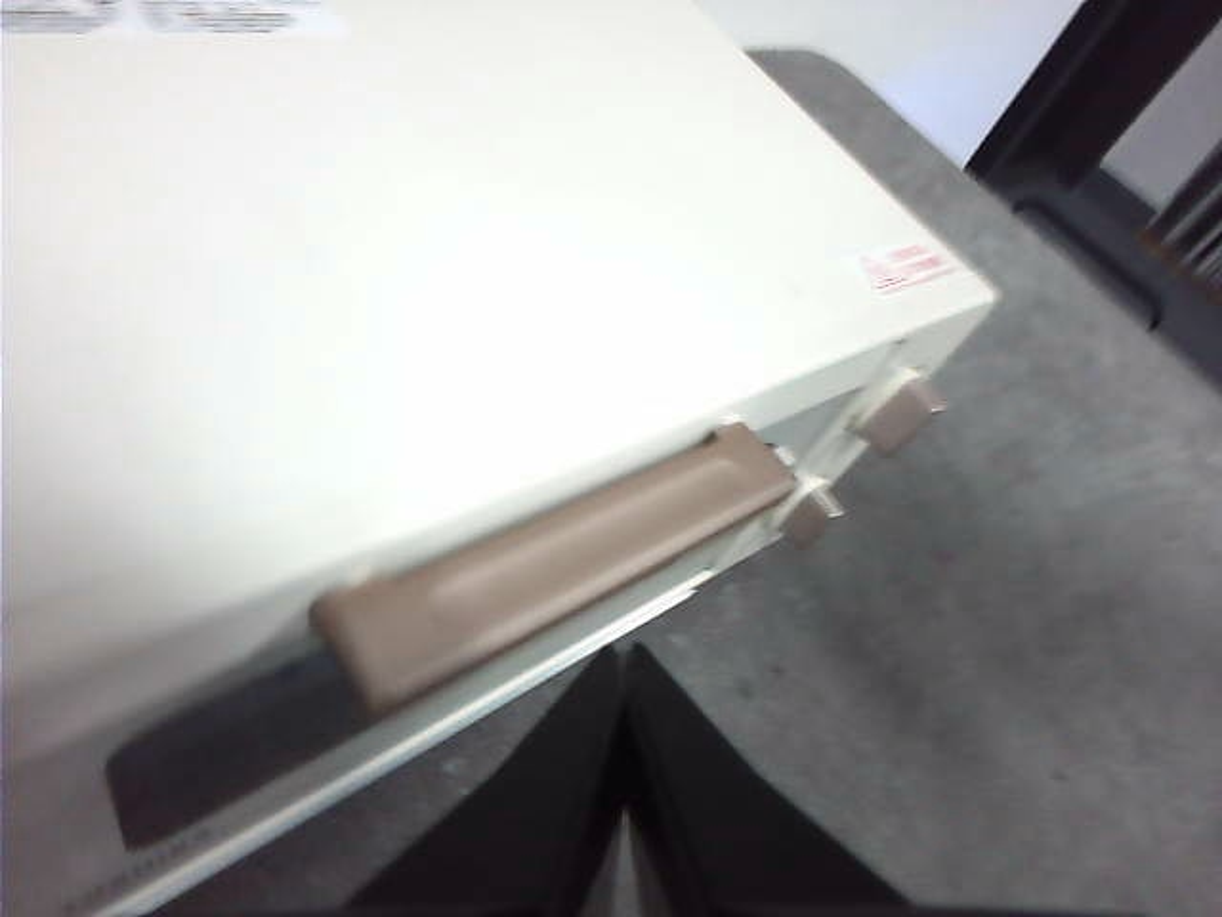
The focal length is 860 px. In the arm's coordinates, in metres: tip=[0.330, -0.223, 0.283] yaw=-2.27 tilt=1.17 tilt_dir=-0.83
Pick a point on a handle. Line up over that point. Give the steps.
Handle: pixel (552, 553)
Where the gripper would land: (547, 812)
Offset right in the image ~ -0.001 m
Offset up in the image ~ 0.065 m
Image right, in the arm's axes = (cos(yaw), sin(yaw)) = (cos(-2.27), sin(-2.27)) = (-0.644, -0.765)
Image up, in the arm's axes = (-sin(yaw), cos(yaw)) = (0.765, -0.644)
Move = offset right * image right + offset up * image up = -0.001 * (-0.644, -0.765) + 0.065 * (0.765, -0.644) = (0.050, -0.041) m
New position = tip + move = (0.330, -0.223) + (0.050, -0.041) = (0.380, -0.264) m
Distance to move = sqrt(0.050**2 + (-0.041)**2) = 0.065 m
Lined up before moving (within 0.02 m)? 0.065 >= 0.02, so no
